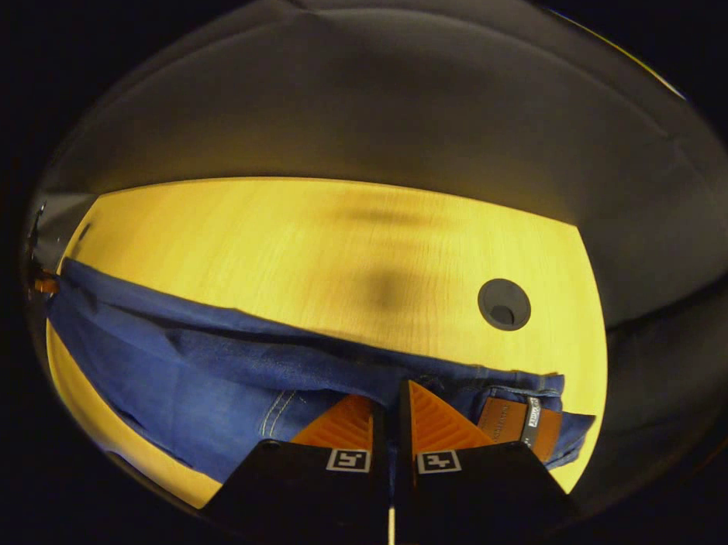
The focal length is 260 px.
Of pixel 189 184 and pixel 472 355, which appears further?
pixel 189 184

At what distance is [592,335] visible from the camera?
0.524 ft

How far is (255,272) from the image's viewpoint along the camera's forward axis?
19.7cm

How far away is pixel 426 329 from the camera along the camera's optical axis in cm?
17.0

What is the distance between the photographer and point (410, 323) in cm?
17.3

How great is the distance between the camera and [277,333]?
16.5 centimetres

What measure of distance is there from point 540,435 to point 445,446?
3.39 inches

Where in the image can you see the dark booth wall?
(382,97)

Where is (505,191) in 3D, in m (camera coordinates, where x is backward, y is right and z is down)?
(-0.221, 0.149, -0.101)

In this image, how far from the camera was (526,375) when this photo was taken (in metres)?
0.147

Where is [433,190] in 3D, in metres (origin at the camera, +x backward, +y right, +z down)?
(-0.250, 0.074, -0.103)

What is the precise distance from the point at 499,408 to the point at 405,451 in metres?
0.077

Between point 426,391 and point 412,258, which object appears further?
point 412,258

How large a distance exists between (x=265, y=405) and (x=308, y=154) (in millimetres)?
254

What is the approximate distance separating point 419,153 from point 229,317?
0.230m

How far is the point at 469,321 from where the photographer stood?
173 millimetres

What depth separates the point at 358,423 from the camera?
3.53 inches

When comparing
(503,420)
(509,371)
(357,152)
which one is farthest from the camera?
(357,152)
